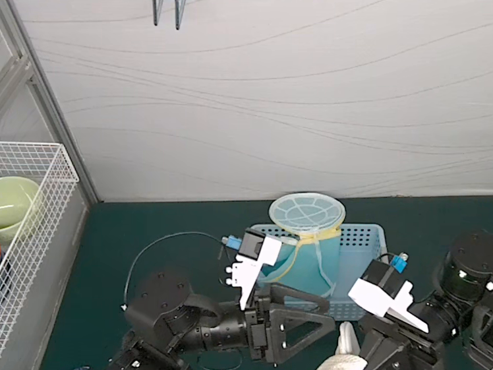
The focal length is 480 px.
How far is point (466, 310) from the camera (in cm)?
50.3
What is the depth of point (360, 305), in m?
0.49
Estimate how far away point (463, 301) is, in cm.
51.2
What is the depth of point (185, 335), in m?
0.55
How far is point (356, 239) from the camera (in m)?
1.10
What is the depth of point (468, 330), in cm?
53.6
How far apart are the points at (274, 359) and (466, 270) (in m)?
0.23
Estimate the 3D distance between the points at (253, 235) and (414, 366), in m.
0.23
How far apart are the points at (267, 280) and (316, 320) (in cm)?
43.7
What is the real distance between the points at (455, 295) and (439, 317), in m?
0.04
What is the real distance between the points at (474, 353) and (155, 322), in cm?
33.6
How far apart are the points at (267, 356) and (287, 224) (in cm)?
54.5
